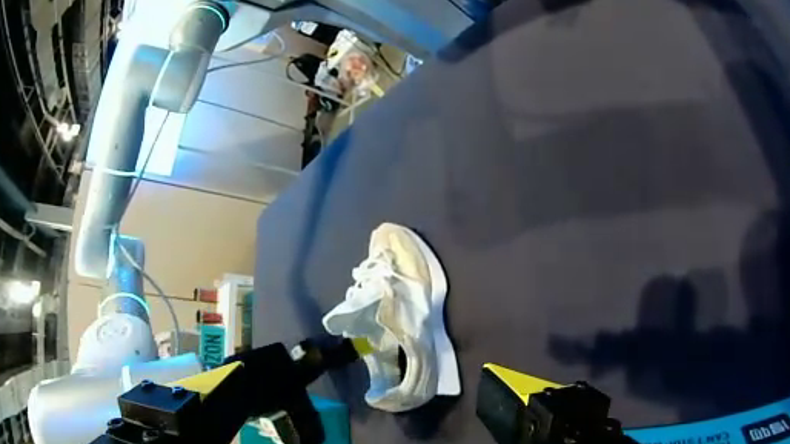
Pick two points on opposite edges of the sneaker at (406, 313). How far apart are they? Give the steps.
Physical span ≈ 14.8 cm
Endpoints: (340, 334), (444, 302)
Apparent span = √((444 − 340)² + (334 − 302)²) = 109 px
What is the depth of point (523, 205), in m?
0.370
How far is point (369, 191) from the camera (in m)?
0.654
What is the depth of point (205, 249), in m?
2.137
